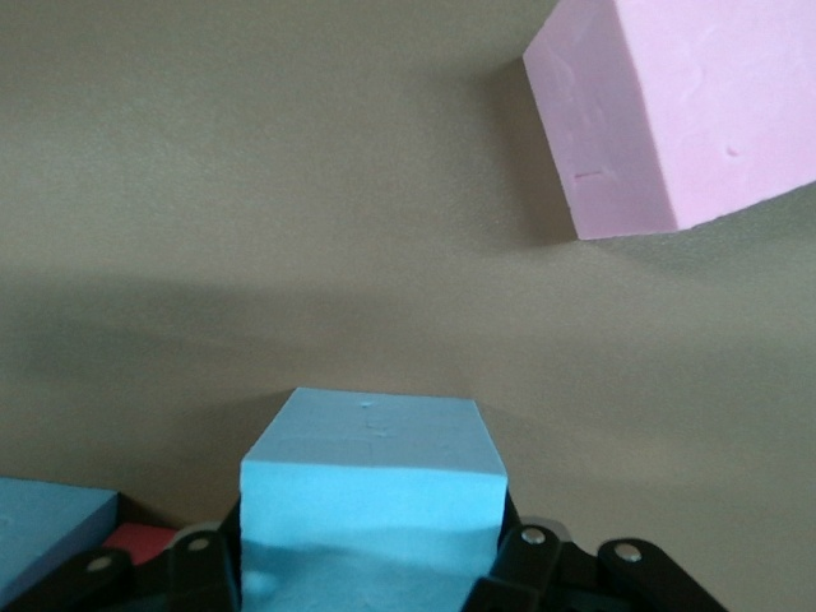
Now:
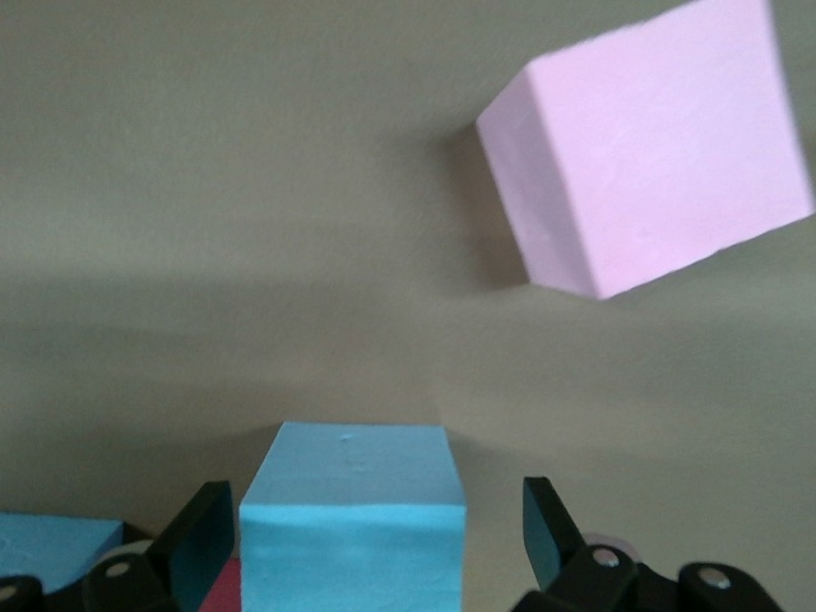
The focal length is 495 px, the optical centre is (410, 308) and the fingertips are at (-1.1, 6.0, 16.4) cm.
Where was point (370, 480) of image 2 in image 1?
[393, 444]
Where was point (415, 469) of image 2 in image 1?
[444, 436]
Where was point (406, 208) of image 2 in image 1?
[441, 152]
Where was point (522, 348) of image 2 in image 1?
[566, 314]
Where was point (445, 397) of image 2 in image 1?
[478, 367]
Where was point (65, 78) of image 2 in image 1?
out of view
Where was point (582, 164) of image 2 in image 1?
[660, 66]
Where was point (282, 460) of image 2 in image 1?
[294, 421]
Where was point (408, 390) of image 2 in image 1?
[437, 358]
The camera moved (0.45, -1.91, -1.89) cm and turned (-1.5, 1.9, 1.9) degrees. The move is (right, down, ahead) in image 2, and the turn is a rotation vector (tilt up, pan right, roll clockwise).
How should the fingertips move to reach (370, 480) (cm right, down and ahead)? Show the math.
In image 1: (393, 444)
Lens distortion: small
Without the rotation = (393, 444) rotated by (1.5, -1.9, -1.9) degrees = (381, 431)
Shift in y = 431 - 480 = -49 px
Pixels from centre = 431 - 308 = 123 px
Depth = (focal length × move down - pixels from centre × move ahead) / shift = (495 × (-1.91) - 123 × (-1.89)) / (-49) = (-945.45 - (-232.47)) / (-49) = -712.98 / (-49) = 14.6 cm
Right of the camera = (x - centre x) × depth / focal length = (370 - 410) × 14.6 / 495 = -1.2 cm
Down from the camera = (y - centre y) × depth / focal length = (480 - 308) × 14.6 / 495 = 5.1 cm
From the fingertips = (right, down, depth) - fingertips = (-1.2, 5.1, 14.6) - (-1.1, 6.0, 16.4) = (-0.1, -0.9, -1.8) cm
Between the fingers? maybe
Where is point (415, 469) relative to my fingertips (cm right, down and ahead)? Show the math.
In image 1: (444, 436)
Lens distortion: small
Without the rotation = (444, 436) rotated by (1.5, -1.9, -1.9) degrees = (431, 421)
Shift in y = 421 - 469 = -48 px
Pixels from centre = 421 - 308 = 113 px
Depth = (focal length × move down - pixels from centre × move ahead) / shift = (495 × (-1.91) - 113 × (-1.89)) / (-48) = (-945.45 - (-213.57)) / (-48) = -731.88 / (-48) = 15.2 cm
Right of the camera = (x - centre x) × depth / focal length = (415 - 410) × 15.2 / 495 = 0.2 cm
Down from the camera = (y - centre y) × depth / focal length = (469 - 308) × 15.2 / 495 = 4.9 cm
From the fingertips = (right, down, depth) - fingertips = (0.2, 4.9, 15.2) - (-1.1, 6.0, 16.4) = (1.3, -1.1, -1.2) cm
Between the fingers? maybe
